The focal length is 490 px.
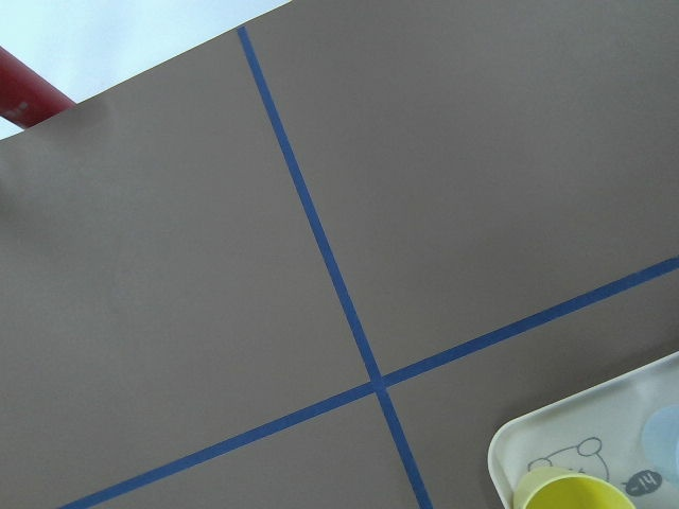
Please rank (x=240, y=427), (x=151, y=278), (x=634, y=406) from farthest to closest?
(x=151, y=278), (x=240, y=427), (x=634, y=406)

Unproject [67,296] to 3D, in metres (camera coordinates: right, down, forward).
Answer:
(-0.275, 0.039, 0.498)

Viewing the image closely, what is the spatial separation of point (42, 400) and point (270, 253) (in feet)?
0.867

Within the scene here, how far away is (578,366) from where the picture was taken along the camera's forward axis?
40.0 cm

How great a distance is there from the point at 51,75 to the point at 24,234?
297 millimetres

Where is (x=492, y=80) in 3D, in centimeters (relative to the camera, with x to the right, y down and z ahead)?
(14.4, -16.8, 46.6)

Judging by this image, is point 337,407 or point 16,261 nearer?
point 337,407

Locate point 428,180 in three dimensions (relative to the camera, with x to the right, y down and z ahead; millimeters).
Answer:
(81, -71, 456)

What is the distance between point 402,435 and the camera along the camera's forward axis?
1.355 feet

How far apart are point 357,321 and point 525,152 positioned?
21.6 centimetres

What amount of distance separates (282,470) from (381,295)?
0.173 metres

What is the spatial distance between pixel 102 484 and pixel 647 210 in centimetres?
53.9

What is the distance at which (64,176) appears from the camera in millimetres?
529

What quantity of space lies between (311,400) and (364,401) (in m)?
0.047

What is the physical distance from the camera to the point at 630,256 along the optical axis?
411mm

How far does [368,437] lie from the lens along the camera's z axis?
0.418 metres

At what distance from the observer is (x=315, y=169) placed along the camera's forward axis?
47.9 cm

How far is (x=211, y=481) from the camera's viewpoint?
1.421 ft

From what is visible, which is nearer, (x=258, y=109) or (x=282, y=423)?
(x=282, y=423)

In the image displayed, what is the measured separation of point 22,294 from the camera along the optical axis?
50.7cm

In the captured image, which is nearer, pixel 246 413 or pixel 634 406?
pixel 634 406

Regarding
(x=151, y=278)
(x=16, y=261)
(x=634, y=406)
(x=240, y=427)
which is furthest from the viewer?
(x=16, y=261)

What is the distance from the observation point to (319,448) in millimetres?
423
